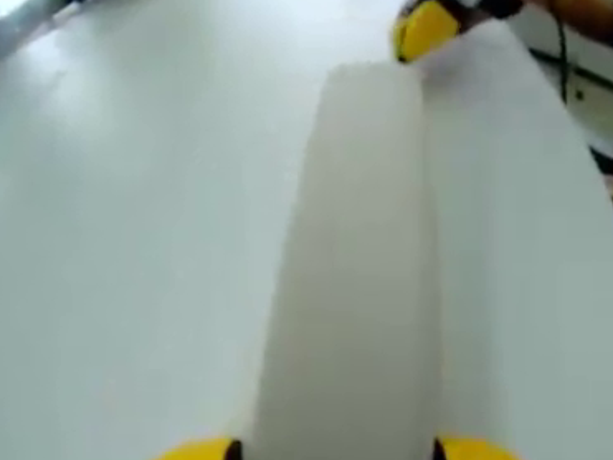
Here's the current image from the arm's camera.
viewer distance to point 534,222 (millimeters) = 162
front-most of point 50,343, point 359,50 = point 50,343
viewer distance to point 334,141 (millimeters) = 153
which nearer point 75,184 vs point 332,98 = point 332,98
